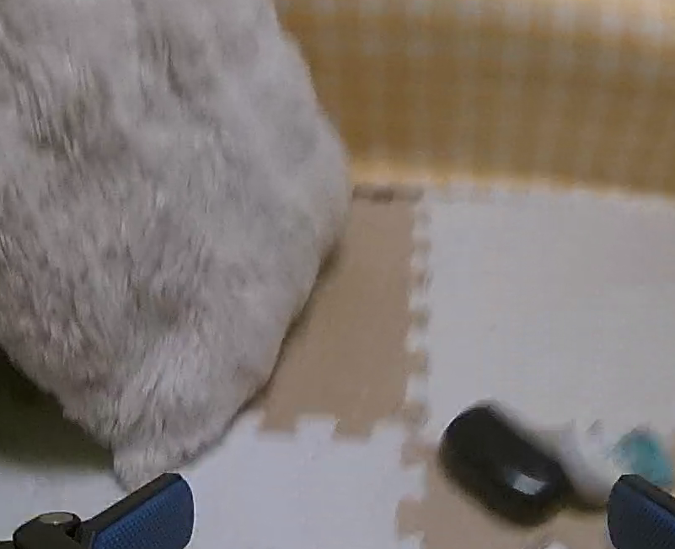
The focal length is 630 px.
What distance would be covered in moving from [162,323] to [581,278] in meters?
0.34

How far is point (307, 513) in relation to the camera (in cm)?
33.2

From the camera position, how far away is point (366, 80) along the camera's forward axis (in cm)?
54.5

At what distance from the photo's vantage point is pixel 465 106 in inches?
21.62

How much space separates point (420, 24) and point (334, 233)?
192 mm

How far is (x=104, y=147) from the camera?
29.4cm

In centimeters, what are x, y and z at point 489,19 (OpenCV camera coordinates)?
(12.0, -21.3, 47.9)

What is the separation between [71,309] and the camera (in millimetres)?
292

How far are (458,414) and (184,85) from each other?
25.9 centimetres

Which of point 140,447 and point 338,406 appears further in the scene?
point 338,406

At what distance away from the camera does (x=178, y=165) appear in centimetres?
33.2

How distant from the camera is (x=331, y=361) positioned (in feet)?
1.42

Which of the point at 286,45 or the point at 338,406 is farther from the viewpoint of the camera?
the point at 286,45

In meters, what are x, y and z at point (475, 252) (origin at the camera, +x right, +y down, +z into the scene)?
(0.118, -0.019, 0.530)

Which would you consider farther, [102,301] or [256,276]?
[256,276]

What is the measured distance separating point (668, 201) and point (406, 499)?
0.44 meters

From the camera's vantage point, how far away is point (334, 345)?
44.4 cm
